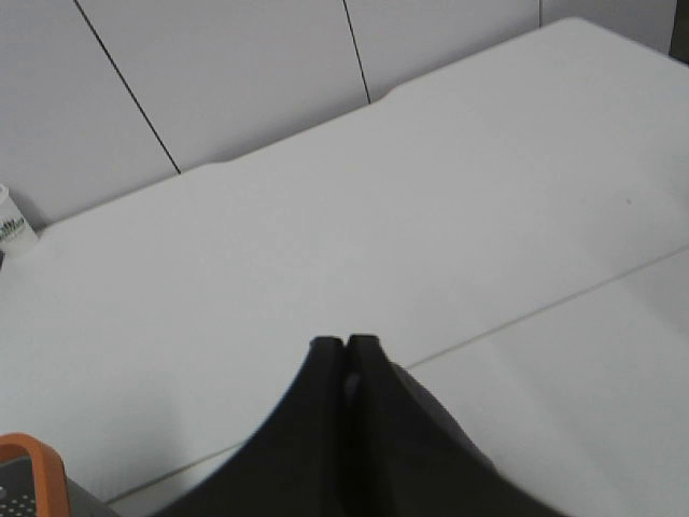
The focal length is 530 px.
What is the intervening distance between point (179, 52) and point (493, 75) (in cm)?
56.9

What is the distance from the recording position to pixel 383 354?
106 mm

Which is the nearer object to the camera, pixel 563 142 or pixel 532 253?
pixel 532 253

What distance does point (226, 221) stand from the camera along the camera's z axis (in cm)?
89.2

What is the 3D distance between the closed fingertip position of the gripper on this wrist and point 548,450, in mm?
456

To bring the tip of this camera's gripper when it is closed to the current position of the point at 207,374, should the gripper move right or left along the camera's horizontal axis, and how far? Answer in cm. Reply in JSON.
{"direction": "left", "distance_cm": 17.0}

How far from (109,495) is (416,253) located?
460 millimetres

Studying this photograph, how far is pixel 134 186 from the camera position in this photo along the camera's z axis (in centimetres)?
104.4

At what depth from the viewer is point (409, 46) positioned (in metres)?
1.056

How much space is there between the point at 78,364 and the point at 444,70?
0.826 meters

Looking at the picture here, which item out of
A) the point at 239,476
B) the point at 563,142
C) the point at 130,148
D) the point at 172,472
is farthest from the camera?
the point at 130,148

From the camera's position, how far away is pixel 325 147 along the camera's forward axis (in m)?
0.978

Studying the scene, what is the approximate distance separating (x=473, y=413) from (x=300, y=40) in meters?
0.719

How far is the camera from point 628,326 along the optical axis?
0.566m

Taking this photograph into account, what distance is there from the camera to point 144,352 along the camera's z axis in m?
0.724

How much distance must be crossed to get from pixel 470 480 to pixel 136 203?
1032 millimetres

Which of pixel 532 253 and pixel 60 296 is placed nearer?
pixel 532 253

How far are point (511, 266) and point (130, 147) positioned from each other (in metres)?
0.716

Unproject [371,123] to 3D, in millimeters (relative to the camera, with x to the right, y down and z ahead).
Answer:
(55, -209, 993)

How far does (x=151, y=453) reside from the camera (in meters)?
0.608

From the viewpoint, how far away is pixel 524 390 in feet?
1.788

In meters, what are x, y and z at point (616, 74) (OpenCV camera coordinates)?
(0.458, -0.268, 0.897)

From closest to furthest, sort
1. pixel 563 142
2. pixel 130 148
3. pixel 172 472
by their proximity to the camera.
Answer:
pixel 172 472 < pixel 563 142 < pixel 130 148

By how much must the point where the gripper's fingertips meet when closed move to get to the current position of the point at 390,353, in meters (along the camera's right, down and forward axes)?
(0.056, 0.107, 0.498)

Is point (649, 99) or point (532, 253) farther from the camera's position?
point (649, 99)

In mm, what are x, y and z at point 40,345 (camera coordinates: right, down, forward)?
(-445, 162, 790)

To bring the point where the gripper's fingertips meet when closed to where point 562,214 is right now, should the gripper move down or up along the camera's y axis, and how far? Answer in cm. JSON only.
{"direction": "up", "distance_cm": 5.8}
